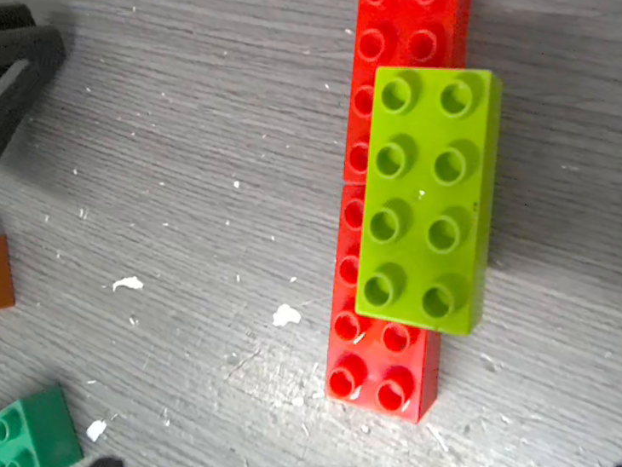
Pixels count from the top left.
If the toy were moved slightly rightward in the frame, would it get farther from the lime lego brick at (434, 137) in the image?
no
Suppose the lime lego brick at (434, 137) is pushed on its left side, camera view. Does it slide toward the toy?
no
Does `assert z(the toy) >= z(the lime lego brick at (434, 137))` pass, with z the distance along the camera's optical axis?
yes
